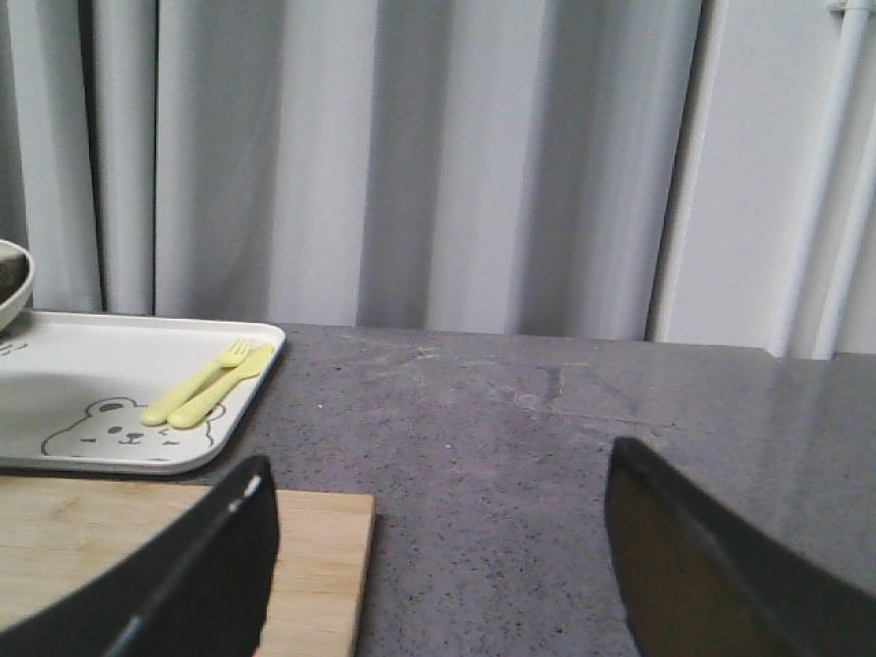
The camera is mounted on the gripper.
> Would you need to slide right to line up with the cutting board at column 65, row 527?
No.
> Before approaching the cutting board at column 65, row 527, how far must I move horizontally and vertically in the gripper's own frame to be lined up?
20.6 cm left, 16.9 cm down.
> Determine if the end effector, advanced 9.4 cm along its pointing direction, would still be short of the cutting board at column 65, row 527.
Yes.
